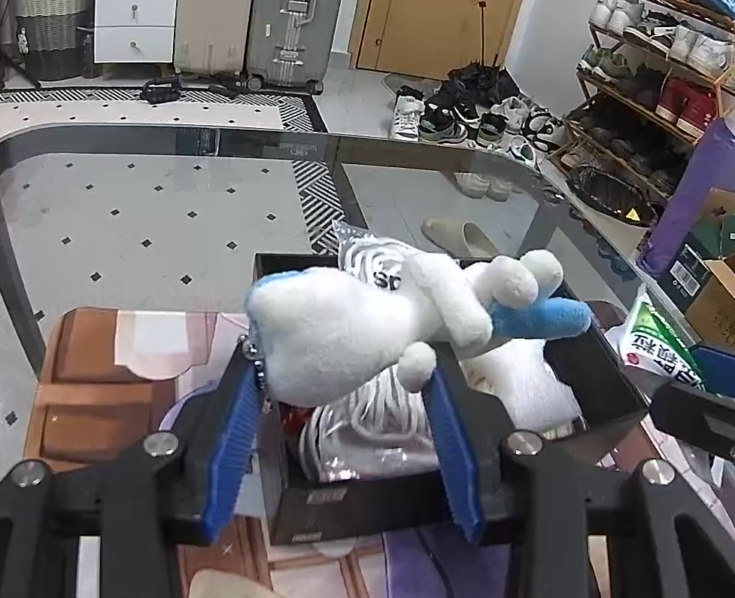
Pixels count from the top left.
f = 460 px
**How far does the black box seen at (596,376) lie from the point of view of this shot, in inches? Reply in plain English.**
About 8.9 inches from the camera.

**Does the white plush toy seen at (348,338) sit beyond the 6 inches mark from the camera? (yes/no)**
no

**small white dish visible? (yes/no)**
no

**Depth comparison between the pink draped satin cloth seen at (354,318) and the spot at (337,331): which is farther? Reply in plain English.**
I can't see the pink draped satin cloth here.

